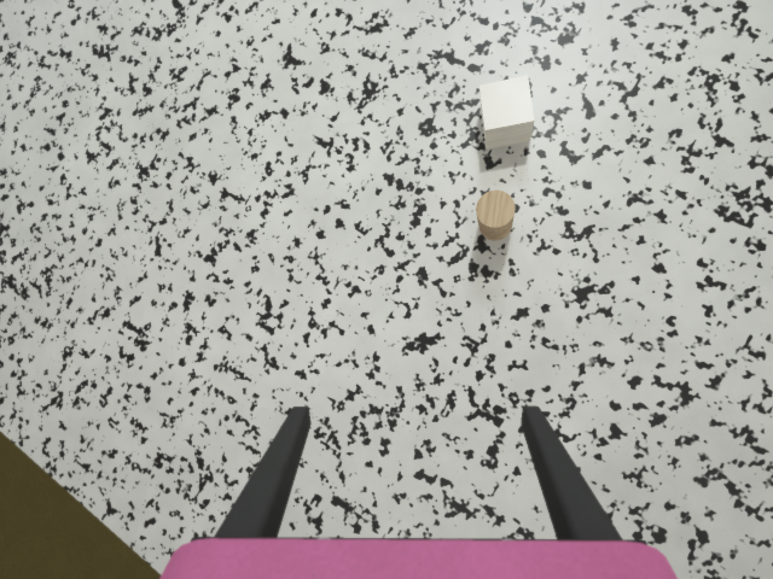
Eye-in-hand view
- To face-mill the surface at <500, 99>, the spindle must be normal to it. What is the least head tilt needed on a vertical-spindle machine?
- 0°
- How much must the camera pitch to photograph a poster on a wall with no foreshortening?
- 75°
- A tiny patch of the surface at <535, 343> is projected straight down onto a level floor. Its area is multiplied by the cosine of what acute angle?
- 0°
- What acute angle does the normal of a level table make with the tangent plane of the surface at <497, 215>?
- 90°
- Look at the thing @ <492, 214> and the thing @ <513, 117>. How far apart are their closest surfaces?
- 4.8cm
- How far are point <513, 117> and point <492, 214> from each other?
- 7.3cm
